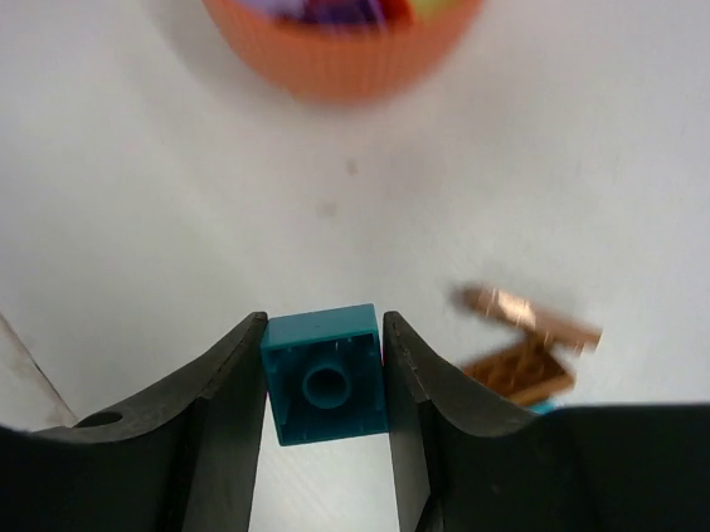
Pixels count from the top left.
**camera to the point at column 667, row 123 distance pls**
283 millimetres, roughly.

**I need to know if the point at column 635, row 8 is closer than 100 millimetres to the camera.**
no

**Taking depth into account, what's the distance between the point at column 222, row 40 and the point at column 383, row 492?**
Close to 269 millimetres.

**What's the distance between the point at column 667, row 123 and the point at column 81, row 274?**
About 343 millimetres.

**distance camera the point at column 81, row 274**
Looks like 275 millimetres.

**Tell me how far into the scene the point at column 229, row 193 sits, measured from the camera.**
The camera is 278 millimetres from the point at column 229, row 193.

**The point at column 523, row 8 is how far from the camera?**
Looks like 285 millimetres.

